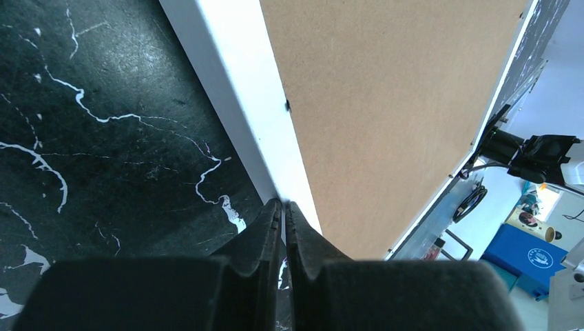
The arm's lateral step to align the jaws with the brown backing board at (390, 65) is 6.0 cm to the right.
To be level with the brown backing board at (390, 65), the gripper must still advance 6.7 cm.
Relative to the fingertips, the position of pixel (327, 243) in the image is lower.
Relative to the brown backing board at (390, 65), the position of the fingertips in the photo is lower.
